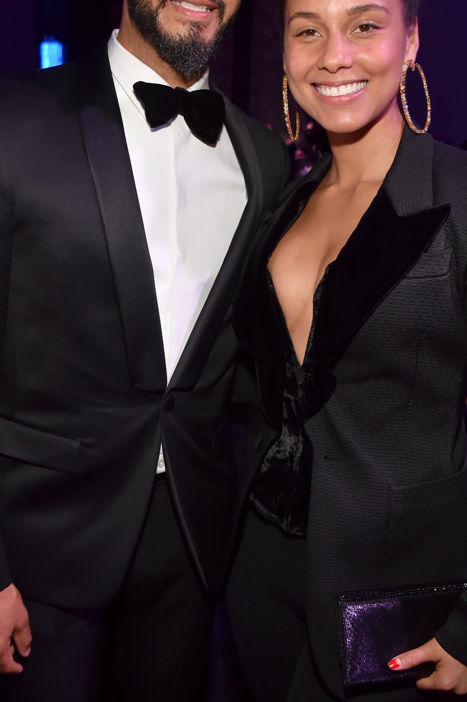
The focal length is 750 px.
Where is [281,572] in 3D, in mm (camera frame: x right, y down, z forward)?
(97, 450, 1552)

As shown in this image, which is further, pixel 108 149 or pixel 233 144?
pixel 233 144

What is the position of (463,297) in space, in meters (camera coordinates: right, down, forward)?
(0.38, -0.09, 1.24)

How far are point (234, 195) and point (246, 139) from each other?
13cm

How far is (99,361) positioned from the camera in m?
1.41

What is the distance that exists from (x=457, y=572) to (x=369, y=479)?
0.86 ft

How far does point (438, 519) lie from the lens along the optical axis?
1.36 metres

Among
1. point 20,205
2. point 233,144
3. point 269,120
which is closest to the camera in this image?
point 20,205

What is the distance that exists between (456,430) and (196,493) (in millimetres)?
530

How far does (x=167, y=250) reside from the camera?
1.48 m

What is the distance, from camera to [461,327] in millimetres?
1261

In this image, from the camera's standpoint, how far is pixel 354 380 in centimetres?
133

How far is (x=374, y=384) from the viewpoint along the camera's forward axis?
4.33 feet

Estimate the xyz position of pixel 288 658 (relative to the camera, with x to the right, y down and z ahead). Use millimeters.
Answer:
(113, 628, 1570)

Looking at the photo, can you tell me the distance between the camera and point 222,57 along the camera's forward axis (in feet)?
36.7

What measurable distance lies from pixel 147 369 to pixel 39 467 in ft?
0.94

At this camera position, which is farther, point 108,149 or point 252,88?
point 252,88

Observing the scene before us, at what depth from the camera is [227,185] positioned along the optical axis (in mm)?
1603

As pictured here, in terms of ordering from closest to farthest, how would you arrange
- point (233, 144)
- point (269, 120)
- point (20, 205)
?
point (20, 205), point (233, 144), point (269, 120)

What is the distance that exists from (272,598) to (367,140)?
3.15 feet

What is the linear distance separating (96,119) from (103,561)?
0.85 m

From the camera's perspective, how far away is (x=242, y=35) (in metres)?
10.9

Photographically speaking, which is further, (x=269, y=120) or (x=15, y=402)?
(x=269, y=120)
